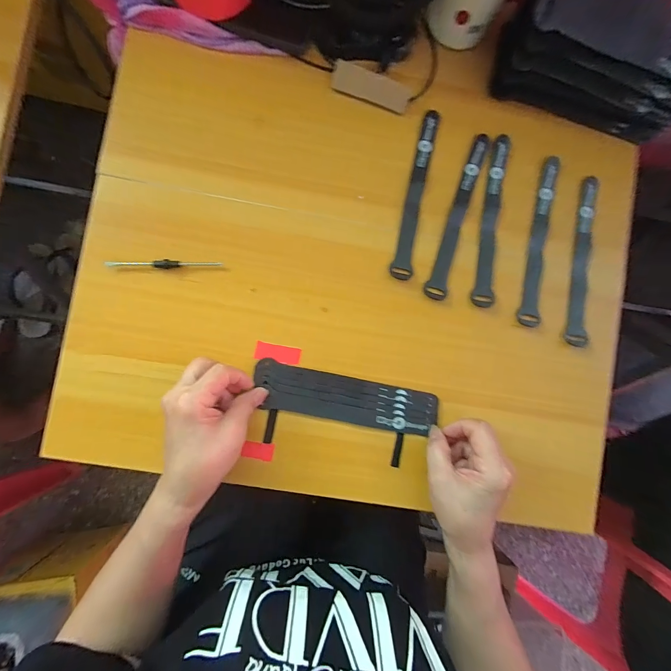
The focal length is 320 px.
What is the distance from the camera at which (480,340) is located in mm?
356

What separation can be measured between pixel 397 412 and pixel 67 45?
2.345 ft

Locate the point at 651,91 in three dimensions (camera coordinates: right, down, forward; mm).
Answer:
(319, -246, 324)

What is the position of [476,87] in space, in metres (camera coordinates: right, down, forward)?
(0.162, -0.285, 0.368)

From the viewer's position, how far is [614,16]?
28.7cm

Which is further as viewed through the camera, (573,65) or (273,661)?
(573,65)

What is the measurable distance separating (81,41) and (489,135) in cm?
61.8

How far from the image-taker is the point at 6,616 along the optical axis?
63.1cm

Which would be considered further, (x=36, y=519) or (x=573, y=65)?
(x=36, y=519)

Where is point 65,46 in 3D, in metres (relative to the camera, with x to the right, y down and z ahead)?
(-0.407, -0.436, 0.483)

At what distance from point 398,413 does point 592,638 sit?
78.7 centimetres

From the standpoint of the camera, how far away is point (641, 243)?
3.179 feet

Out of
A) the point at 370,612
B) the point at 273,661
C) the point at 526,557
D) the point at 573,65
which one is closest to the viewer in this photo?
the point at 273,661

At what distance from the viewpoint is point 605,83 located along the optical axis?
0.336 metres

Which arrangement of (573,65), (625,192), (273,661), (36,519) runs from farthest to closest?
(36,519) > (625,192) > (573,65) > (273,661)

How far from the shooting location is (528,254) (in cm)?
36.3

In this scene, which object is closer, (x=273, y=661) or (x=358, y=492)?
(x=273, y=661)

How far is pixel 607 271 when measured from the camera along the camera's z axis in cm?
36.8

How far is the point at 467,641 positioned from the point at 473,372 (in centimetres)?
25.7

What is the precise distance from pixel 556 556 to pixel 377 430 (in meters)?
1.021

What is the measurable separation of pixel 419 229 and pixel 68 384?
41.2 cm

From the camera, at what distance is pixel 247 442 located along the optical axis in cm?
33.2

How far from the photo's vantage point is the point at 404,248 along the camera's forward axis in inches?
13.95
